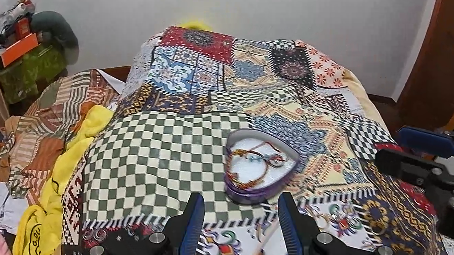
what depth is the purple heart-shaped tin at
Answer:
About 23.4 cm.
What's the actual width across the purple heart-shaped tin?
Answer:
Maybe 8.8 cm.
